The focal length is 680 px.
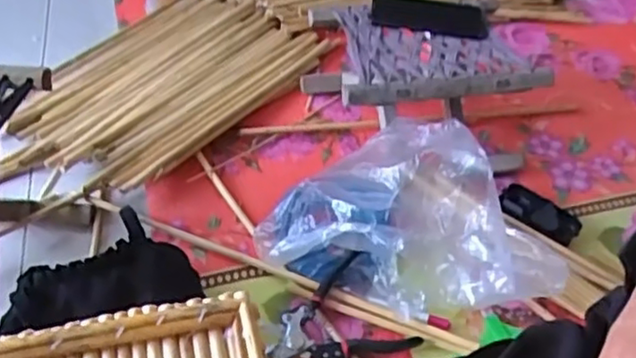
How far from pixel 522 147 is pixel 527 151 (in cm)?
1.0

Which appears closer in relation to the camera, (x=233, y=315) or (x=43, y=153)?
(x=233, y=315)

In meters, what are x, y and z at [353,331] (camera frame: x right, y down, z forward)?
(0.043, 0.183, 0.811)

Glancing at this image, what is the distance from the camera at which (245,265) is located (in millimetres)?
840

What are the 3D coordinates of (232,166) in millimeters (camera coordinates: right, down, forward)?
(-122, -18, 957)

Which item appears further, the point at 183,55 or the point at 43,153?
the point at 183,55

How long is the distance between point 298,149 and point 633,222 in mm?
484

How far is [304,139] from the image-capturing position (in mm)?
1007

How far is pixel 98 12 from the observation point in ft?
4.166

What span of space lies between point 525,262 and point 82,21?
93.4 centimetres

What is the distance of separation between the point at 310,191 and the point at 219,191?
0.171 meters

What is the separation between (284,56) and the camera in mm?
1163

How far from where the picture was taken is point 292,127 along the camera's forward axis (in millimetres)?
1011

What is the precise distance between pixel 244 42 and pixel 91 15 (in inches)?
12.52

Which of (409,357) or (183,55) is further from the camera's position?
(183,55)

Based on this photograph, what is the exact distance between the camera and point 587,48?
1.238m

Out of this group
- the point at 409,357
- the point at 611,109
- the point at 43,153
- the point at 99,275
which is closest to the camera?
the point at 99,275

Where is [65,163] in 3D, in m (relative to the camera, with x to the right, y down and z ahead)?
(-0.345, -0.021, 0.917)

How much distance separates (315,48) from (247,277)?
0.480 metres

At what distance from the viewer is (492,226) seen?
0.727 metres

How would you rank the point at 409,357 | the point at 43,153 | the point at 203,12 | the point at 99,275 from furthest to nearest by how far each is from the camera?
the point at 203,12 > the point at 43,153 > the point at 409,357 > the point at 99,275

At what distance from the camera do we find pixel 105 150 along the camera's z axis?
3.018ft

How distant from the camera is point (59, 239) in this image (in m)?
0.864
